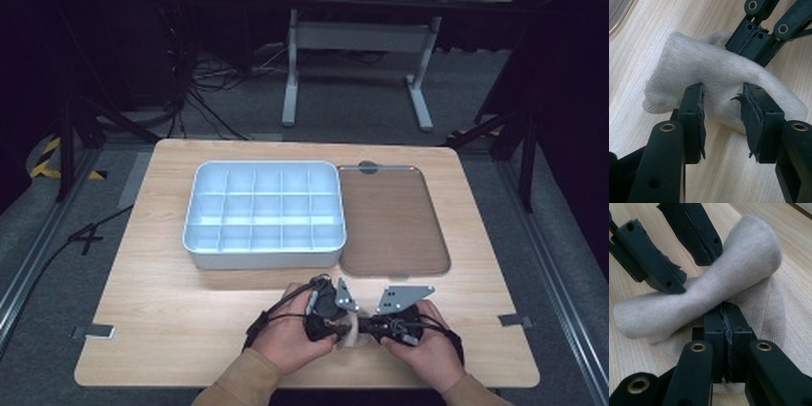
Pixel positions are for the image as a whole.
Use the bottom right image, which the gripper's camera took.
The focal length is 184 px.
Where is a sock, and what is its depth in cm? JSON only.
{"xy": [711, 287], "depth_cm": 8.2}
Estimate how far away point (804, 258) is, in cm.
14.3
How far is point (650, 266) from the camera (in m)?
0.07
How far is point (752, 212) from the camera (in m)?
0.17
